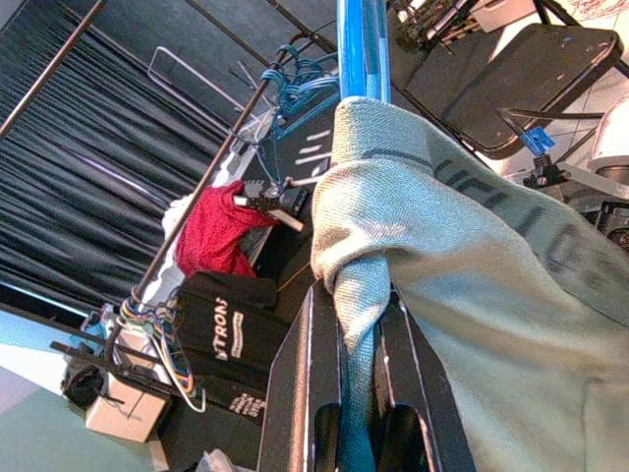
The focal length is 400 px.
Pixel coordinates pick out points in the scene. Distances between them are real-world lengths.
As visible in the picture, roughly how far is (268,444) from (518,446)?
8.4cm

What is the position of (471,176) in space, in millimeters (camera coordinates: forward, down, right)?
(128, -18, 49)

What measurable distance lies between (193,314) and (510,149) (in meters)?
0.85

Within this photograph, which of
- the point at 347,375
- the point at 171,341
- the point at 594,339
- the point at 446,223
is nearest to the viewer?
the point at 347,375

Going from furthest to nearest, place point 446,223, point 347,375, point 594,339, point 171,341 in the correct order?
point 171,341 → point 594,339 → point 446,223 → point 347,375

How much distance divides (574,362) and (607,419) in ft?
0.08

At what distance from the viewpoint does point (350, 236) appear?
0.09 meters

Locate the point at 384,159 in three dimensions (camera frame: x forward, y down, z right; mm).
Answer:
(93, -17, 15)

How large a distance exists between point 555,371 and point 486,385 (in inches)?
1.39

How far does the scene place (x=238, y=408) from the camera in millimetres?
907

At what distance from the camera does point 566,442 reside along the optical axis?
12.7cm

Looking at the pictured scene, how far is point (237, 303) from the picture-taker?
1.02 m

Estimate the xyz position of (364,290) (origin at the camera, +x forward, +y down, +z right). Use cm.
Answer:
(8.0, 1.1, 0.9)

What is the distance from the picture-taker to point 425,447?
64 millimetres

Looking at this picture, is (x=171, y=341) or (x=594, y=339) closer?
(x=594, y=339)

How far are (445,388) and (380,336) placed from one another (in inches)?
0.57

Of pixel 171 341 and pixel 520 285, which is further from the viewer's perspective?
pixel 171 341

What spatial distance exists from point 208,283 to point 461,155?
3.241ft

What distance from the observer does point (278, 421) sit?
6.7 cm

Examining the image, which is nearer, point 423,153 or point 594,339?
point 423,153

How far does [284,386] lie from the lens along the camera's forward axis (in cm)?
7.1

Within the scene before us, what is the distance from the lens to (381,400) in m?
0.07

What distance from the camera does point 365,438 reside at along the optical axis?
7.4cm
